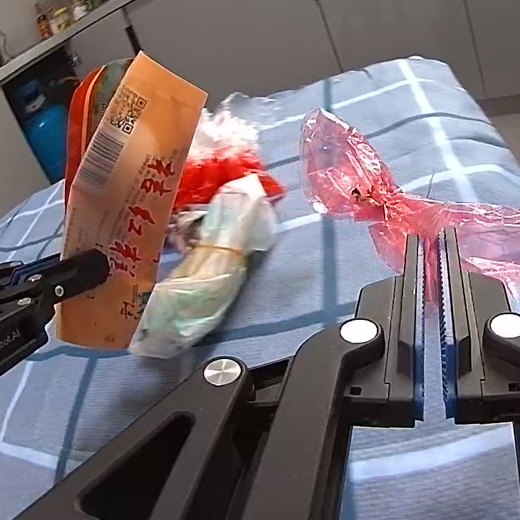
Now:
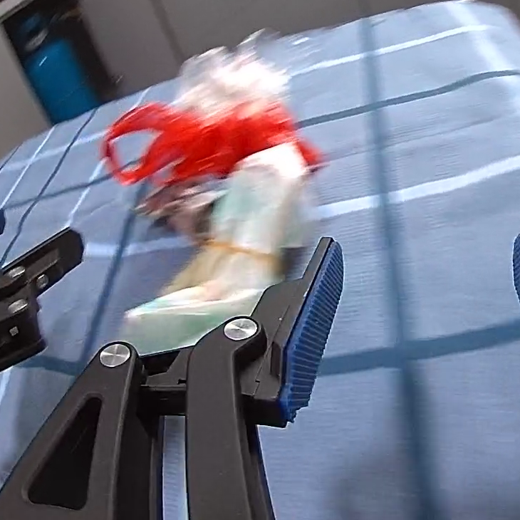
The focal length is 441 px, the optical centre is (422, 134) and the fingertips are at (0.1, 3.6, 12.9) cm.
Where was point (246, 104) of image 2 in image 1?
[225, 149]
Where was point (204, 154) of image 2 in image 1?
[193, 186]
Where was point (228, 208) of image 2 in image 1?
[210, 221]
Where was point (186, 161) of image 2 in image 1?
[179, 192]
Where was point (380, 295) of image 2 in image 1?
[320, 278]
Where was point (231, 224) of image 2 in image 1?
[212, 232]
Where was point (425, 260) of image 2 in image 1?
[358, 253]
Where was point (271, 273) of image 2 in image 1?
[241, 264]
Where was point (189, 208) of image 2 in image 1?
[181, 224]
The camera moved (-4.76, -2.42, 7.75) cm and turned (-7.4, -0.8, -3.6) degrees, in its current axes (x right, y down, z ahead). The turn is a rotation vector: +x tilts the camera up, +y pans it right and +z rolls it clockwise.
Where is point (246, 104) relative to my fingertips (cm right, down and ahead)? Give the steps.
Same point in image 1: (225, 149)
Lens distortion: too large to triangulate
Estimated depth ≈ 32.0 cm
Right of the camera ≈ -13.6 cm
Down from the camera ≈ -2.3 cm
From the fingertips = (right, down, depth) - fingertips = (-13.6, -2.3, 32.0) - (0.1, 3.6, 12.9) = (-13.7, -5.9, 19.1) cm
Would the fingertips close on that exact spot? no
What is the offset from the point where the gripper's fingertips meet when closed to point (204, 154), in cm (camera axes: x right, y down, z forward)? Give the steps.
Same point in image 1: (193, 186)
Lens distortion: too large to triangulate
Estimated depth ≈ 26.2 cm
Right of the camera ≈ -14.2 cm
Down from the camera ≈ 1.3 cm
From the fingertips = (right, down, depth) - fingertips = (-14.2, 1.3, 26.2) - (0.1, 3.6, 12.9) = (-14.3, -2.3, 13.3) cm
Would the fingertips close on that exact spot? no
